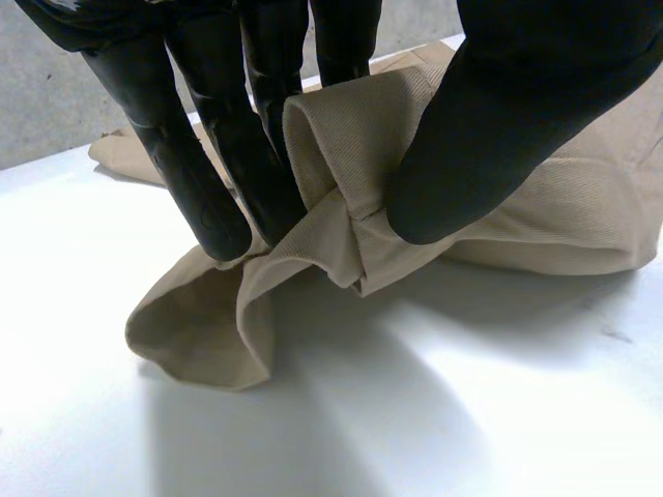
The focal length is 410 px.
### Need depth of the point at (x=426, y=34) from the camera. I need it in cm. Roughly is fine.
84

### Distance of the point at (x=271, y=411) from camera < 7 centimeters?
nope

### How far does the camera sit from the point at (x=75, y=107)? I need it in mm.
595

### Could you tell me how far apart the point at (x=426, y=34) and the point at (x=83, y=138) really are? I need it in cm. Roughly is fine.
68

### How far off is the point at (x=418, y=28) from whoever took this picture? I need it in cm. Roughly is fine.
82

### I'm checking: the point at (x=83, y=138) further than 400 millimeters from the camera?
yep

